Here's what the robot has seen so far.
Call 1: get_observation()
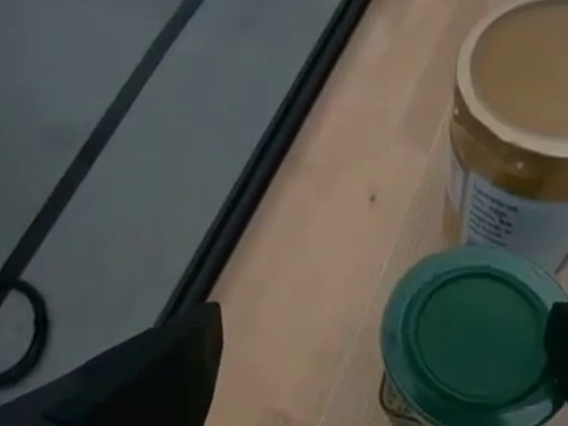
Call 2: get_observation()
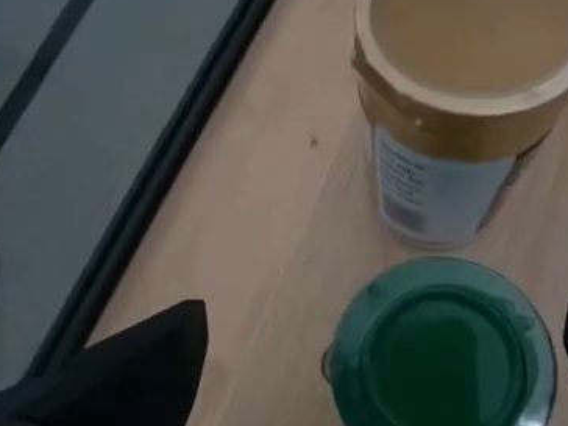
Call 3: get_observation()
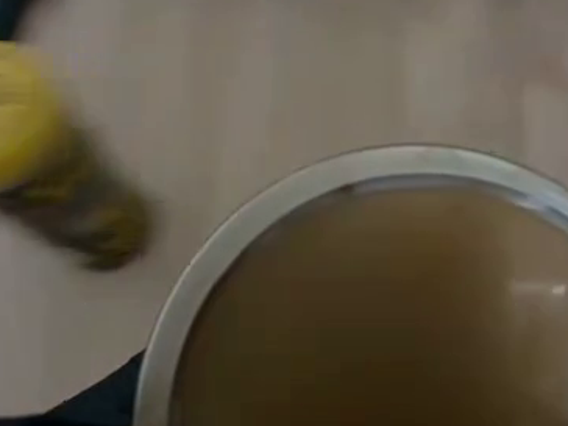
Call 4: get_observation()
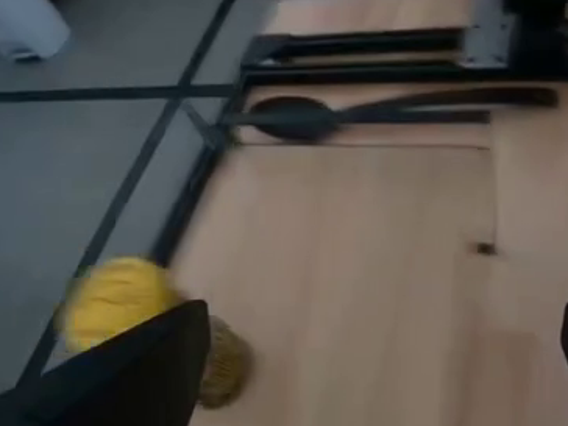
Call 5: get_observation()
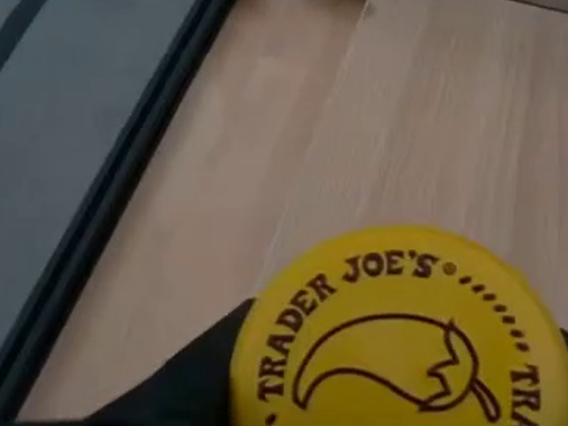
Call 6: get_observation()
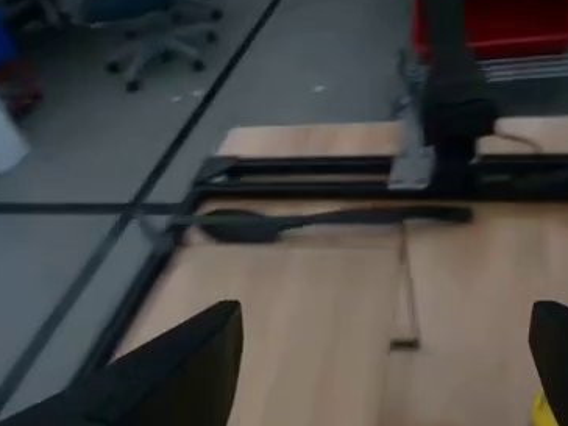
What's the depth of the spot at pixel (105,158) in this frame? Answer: 2559 millimetres
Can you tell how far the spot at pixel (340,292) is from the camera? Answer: 391 millimetres
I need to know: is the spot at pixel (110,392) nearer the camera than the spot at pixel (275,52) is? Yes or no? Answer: Yes
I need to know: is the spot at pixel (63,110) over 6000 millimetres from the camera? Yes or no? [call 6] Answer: No
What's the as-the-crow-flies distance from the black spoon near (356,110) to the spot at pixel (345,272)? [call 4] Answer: 220 millimetres
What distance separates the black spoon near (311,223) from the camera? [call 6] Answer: 675 millimetres
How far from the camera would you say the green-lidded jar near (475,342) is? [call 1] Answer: 106 millimetres
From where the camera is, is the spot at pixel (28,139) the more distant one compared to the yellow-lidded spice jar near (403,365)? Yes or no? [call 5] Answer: Yes
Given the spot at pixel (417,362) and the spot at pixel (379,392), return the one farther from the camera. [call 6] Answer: The spot at pixel (417,362)
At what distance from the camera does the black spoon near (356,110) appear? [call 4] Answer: 621 millimetres
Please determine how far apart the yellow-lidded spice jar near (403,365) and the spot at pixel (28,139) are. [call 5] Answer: 1494 millimetres
